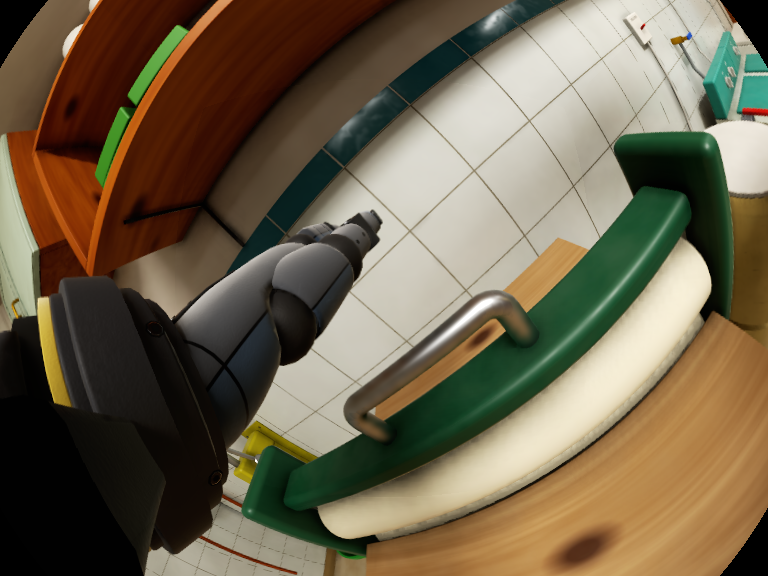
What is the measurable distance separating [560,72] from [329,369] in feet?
2.559

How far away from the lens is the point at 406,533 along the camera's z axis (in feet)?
0.688

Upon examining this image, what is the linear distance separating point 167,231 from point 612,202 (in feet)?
2.894

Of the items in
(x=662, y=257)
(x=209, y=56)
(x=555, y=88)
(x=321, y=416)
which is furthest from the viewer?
(x=321, y=416)

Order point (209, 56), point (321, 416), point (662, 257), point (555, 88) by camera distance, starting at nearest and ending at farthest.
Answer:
point (662, 257), point (209, 56), point (555, 88), point (321, 416)

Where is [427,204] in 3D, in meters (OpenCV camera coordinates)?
(0.072, -0.138, 0.421)

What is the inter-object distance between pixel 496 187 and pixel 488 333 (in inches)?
9.66

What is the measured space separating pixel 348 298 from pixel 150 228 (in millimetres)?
375

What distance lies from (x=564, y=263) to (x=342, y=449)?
0.372 metres

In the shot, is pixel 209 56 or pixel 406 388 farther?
pixel 406 388

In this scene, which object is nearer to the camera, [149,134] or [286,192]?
[149,134]

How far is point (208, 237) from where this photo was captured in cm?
43.9

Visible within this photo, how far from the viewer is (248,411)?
0.169 ft

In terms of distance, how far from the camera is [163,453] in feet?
0.078

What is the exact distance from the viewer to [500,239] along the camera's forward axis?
441mm

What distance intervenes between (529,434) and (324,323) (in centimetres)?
15.7

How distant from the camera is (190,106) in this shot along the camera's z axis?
202 mm

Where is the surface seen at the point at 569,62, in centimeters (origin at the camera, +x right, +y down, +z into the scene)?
(36.8, -44.7, 29.8)

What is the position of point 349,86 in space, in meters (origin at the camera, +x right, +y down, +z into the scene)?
(-0.056, -0.330, 0.347)

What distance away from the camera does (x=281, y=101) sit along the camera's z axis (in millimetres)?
353

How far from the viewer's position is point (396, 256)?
45.4 centimetres

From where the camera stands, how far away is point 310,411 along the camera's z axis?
597 mm
